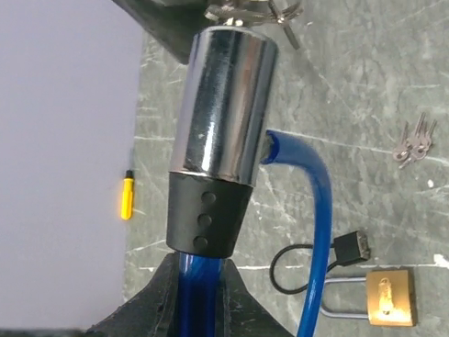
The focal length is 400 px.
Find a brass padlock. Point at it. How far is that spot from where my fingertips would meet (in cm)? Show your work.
Where the fingertips would meet: pixel (205, 265), depth: about 14.9 cm
Brass padlock: pixel (390, 297), depth: about 40.7 cm
Forward = object depth - fingertip depth = 40.7 - 14.9 = 25.8 cm
Right of the fingertips: about 18.0 cm
Down from the fingertips: about 6.4 cm
Distance = sqrt(forward^2 + right^2 + down^2) = sqrt(25.8^2 + 18.0^2 + 6.4^2) = 32.1 cm
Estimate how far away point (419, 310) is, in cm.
40.1
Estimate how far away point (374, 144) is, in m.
0.460
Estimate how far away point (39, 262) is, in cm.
67.6
